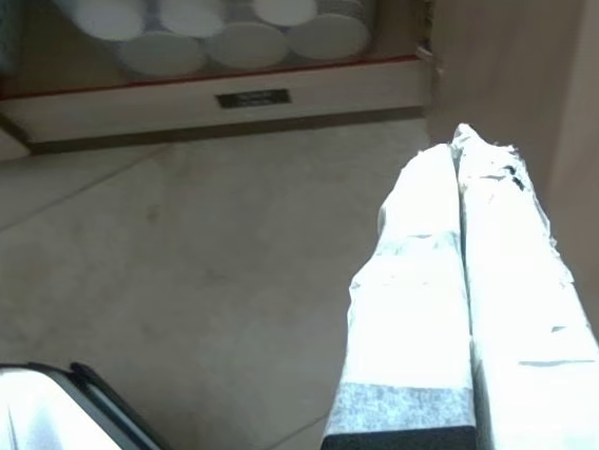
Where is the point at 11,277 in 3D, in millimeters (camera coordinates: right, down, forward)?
(-302, 55, 777)

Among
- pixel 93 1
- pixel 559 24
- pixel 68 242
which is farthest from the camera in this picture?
pixel 68 242

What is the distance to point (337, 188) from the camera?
0.763 m

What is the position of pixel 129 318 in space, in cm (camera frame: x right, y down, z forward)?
(-17.3, 9.7, 74.8)

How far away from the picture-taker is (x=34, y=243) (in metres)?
0.786

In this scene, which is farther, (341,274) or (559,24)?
(341,274)

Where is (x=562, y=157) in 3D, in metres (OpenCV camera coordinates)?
(0.108, -0.027, 0.265)

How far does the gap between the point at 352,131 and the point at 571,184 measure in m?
0.530

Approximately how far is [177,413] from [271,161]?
0.932ft

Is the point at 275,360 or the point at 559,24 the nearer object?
the point at 559,24

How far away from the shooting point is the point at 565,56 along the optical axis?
0.237m

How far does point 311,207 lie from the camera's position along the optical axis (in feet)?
2.493

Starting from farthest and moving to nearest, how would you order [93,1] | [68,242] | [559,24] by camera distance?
[68,242]
[93,1]
[559,24]

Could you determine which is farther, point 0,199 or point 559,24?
point 0,199

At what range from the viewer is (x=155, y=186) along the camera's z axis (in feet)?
2.592

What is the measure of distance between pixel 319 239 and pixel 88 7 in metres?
0.318

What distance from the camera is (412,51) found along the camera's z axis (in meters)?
0.676

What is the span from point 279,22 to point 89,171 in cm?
30.2

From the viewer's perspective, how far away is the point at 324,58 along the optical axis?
0.694 meters

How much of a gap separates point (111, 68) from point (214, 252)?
21.8 centimetres

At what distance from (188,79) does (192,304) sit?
0.233m

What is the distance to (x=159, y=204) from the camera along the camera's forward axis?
783 millimetres

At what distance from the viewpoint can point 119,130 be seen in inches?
29.59
